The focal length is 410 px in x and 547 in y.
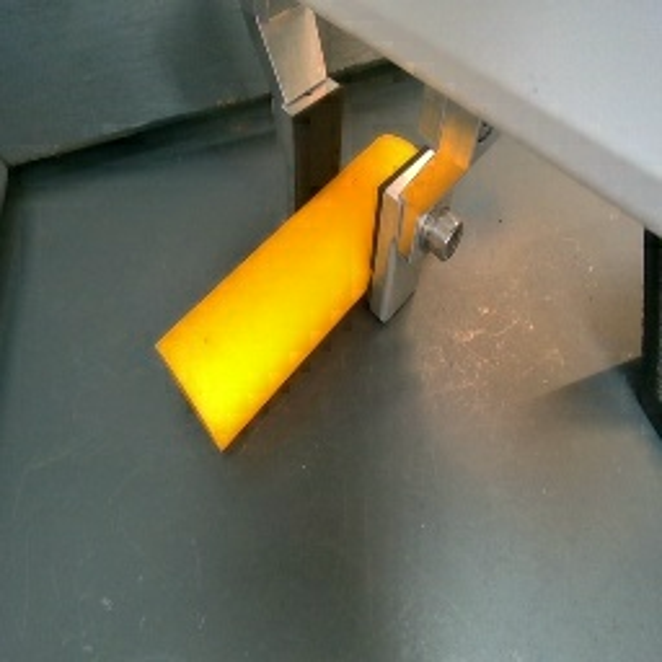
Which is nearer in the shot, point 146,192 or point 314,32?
point 314,32

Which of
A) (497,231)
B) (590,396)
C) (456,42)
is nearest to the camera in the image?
(456,42)

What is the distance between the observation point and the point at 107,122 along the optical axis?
0.580ft

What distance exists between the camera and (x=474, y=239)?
156 mm

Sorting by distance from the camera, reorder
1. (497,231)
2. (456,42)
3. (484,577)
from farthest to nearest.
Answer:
(497,231) → (484,577) → (456,42)

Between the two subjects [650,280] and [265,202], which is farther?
[265,202]

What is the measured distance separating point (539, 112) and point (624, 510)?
3.74 inches

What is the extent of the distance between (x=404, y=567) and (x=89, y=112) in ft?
0.607

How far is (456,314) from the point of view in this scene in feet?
0.465

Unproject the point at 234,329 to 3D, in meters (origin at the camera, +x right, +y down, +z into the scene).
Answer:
(-0.027, -0.001, 0.121)

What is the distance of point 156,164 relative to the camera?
18.4cm

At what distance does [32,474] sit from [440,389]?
128 millimetres

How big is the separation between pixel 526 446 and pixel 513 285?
4.7 cm

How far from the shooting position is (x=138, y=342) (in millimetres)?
142

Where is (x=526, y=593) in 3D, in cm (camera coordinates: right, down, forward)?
(5.2, 5.0, 10.4)

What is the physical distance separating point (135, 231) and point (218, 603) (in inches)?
4.54

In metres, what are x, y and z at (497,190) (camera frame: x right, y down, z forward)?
(0.073, -0.045, 0.168)

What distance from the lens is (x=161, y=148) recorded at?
0.618ft

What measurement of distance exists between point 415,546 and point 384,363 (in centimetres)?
4.4

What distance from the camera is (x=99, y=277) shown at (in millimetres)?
156

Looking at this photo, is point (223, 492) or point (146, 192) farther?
point (146, 192)

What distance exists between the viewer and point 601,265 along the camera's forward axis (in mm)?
148

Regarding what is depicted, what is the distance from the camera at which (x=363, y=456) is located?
0.398 ft
